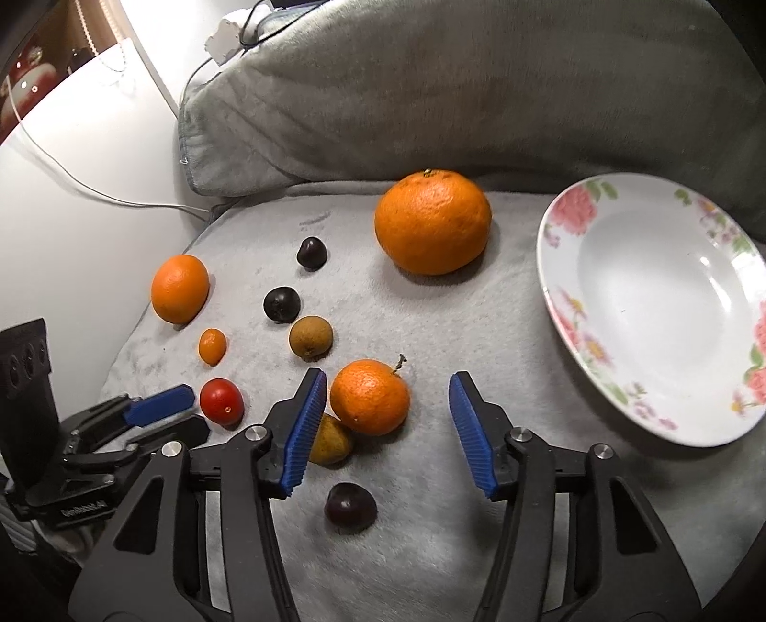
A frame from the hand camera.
Of the dark purple plum-like fruit near 349,508 and the grey blanket near 479,301, nearest the camera position is the dark purple plum-like fruit.
Going straight from the grey blanket near 479,301 to the dark purple plum-like fruit near 349,508 covers 0.127 meters.
